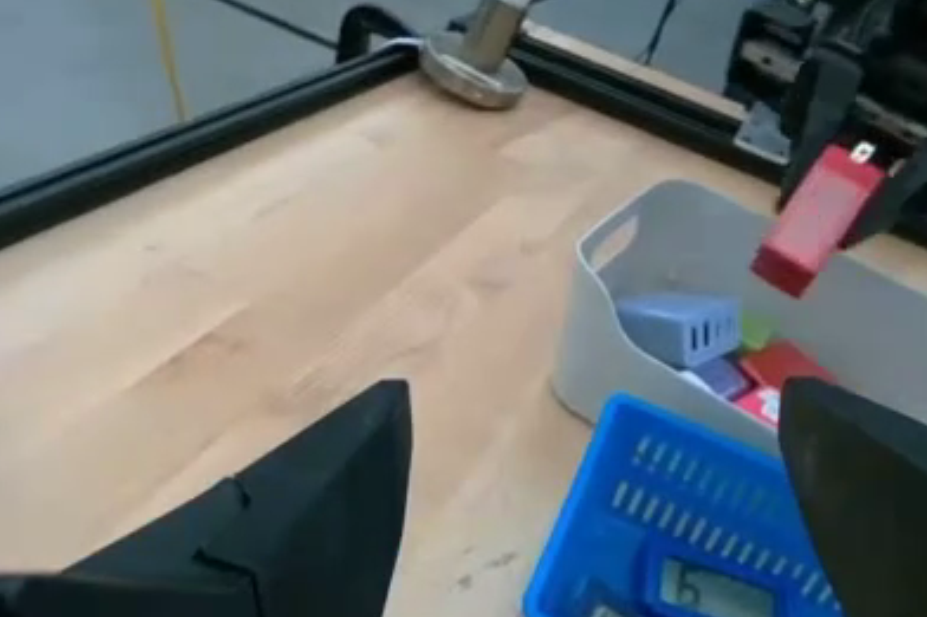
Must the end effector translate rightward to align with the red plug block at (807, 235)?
Yes
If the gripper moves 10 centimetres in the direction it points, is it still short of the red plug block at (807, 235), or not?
Yes
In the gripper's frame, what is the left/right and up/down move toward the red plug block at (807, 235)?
Right 11.4 centimetres / down 4.4 centimetres
